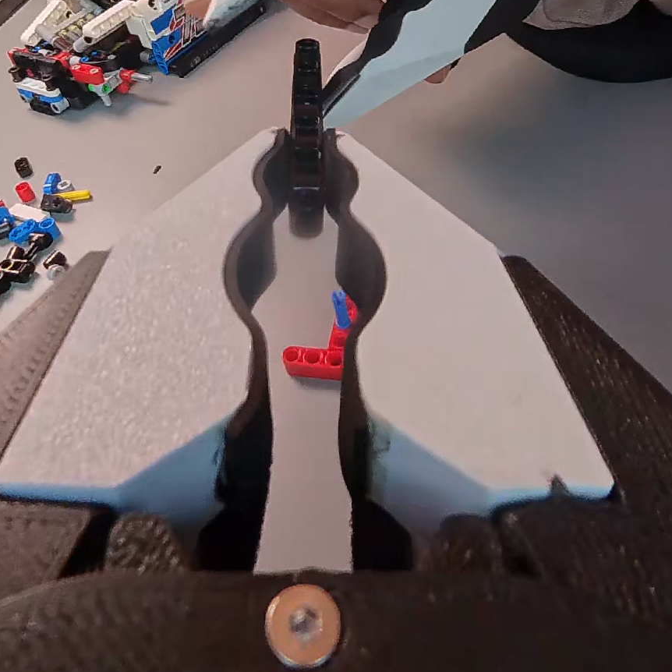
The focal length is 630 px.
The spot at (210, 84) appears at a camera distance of 36.3 cm.
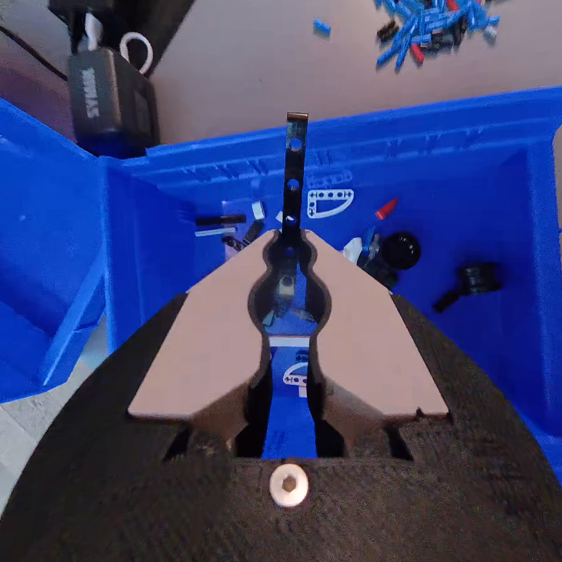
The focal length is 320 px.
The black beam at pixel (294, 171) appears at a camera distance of 13.0 cm.
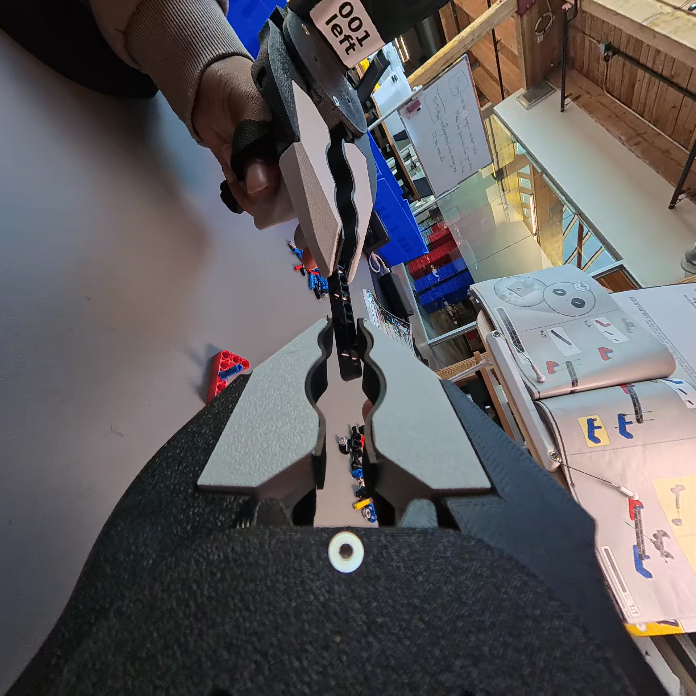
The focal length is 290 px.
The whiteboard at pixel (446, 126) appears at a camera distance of 259.9 cm.
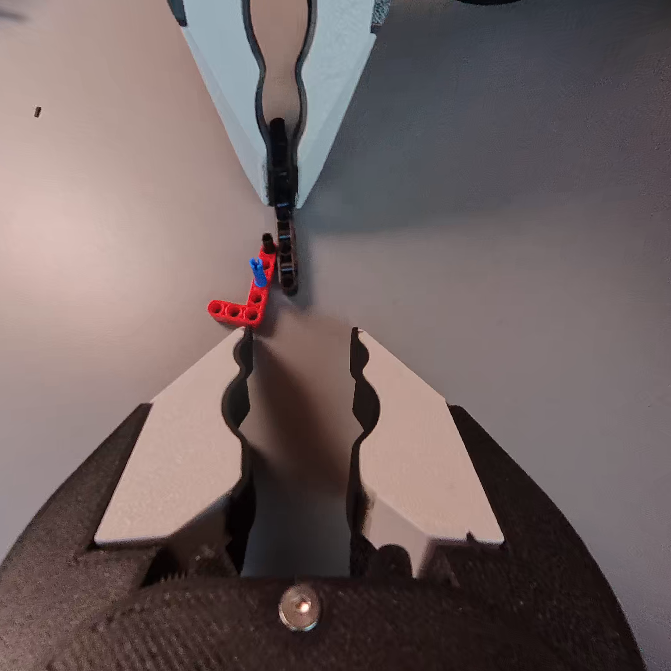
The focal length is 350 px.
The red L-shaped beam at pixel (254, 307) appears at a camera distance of 15.1 cm.
